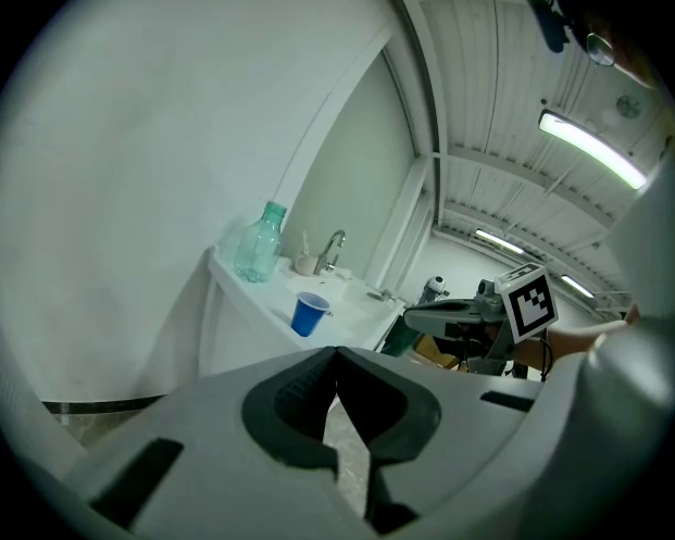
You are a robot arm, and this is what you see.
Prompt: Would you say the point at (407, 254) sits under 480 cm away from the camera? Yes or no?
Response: yes

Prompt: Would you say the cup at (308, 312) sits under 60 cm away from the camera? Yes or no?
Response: yes

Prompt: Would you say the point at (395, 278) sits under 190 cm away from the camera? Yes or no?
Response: no

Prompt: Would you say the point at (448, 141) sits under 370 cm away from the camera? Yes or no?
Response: yes

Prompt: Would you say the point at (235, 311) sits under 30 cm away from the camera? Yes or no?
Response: no

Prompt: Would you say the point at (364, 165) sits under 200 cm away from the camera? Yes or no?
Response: yes

